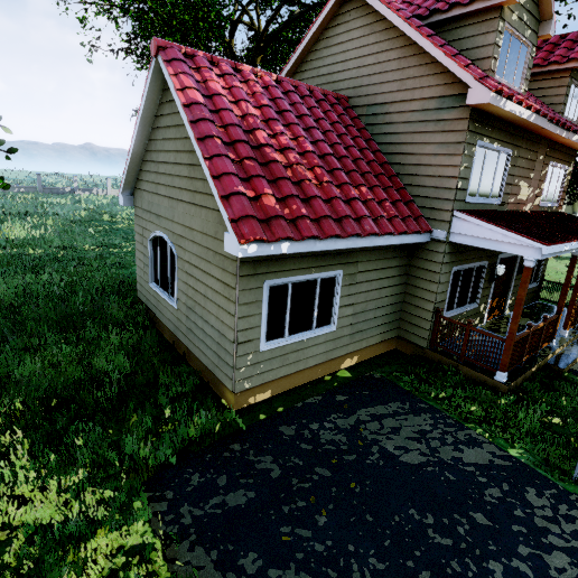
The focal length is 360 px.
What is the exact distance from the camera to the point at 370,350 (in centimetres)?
914

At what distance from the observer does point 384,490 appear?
17.6 feet

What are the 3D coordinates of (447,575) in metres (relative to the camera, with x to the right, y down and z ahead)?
(1.89, 3.37, 4.32)

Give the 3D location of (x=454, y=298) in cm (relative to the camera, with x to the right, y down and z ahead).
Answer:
(443, 24, 935)

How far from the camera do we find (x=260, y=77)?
822 cm

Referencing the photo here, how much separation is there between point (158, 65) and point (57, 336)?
6.49 metres

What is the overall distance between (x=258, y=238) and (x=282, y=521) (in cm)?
384

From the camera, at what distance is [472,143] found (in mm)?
7711

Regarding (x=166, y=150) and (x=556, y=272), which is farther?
(x=556, y=272)

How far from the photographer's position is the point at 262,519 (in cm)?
484

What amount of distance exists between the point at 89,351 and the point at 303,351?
4.69 m

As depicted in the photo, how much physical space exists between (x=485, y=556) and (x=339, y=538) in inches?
72.7

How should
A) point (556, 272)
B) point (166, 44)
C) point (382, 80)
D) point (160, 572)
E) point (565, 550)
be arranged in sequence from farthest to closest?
point (556, 272)
point (382, 80)
point (166, 44)
point (565, 550)
point (160, 572)

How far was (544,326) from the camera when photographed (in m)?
8.80

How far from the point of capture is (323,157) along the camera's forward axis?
770 centimetres

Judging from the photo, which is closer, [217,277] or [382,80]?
[217,277]

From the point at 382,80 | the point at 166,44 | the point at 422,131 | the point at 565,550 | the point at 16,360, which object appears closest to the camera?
the point at 565,550

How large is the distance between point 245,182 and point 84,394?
4.82m

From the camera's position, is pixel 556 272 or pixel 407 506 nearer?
pixel 407 506

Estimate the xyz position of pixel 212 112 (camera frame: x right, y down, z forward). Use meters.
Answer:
(-1.42, -3.31, 6.63)

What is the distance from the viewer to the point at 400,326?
9.60m

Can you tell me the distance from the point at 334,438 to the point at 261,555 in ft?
7.41

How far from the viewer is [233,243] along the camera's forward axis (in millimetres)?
5497
